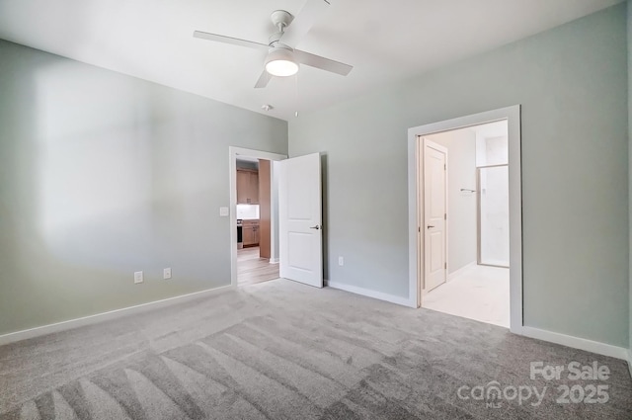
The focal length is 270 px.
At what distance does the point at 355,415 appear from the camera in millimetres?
1553

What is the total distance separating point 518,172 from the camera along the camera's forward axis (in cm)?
251

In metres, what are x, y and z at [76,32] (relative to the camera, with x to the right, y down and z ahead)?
(-2.06, -1.53, 2.34)

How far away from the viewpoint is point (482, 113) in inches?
107

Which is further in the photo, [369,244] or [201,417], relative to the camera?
[369,244]

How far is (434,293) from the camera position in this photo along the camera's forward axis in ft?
12.5

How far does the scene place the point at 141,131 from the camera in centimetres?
324

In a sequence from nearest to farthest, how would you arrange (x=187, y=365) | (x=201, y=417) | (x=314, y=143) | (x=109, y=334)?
(x=201, y=417) → (x=187, y=365) → (x=109, y=334) → (x=314, y=143)

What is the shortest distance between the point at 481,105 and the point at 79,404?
3977 mm

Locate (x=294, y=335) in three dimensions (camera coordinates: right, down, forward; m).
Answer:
(-0.20, 1.17, 2.54)

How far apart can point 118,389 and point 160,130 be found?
2.76 meters

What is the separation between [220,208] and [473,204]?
492cm

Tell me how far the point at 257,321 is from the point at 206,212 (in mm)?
1728

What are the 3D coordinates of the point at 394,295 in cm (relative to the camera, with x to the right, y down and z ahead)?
(99, 108, 343)

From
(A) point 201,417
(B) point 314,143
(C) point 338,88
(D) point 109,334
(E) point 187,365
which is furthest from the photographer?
(B) point 314,143

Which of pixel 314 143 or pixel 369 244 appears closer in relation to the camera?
pixel 369 244

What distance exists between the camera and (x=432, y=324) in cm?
276

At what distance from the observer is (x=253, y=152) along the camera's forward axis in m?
4.29

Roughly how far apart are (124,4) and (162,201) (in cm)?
203

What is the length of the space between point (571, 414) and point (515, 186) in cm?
174

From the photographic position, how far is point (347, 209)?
396 centimetres

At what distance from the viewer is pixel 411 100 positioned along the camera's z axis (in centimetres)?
325
